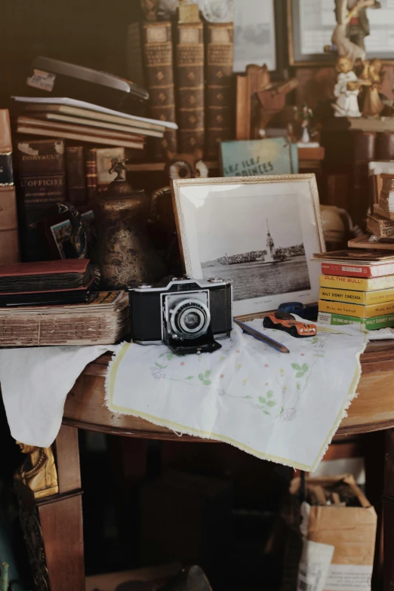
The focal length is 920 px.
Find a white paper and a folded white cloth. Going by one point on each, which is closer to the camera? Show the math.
White paper: pixel (90, 107), depth: about 143.5 cm
Folded white cloth: pixel (247, 389), depth: about 115.1 cm
Depths: 115.1 < 143.5
Closer: folded white cloth
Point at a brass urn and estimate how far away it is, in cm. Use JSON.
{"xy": [125, 235], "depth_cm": 138.0}
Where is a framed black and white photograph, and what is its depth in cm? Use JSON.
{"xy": [252, 236], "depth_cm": 139.7}
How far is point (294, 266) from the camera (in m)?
1.427
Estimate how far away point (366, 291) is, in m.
1.269
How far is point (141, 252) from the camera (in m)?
1.392
